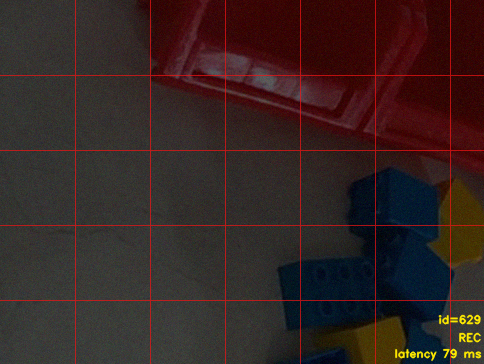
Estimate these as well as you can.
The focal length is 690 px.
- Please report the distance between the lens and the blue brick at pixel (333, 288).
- 339mm
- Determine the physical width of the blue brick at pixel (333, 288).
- 34mm
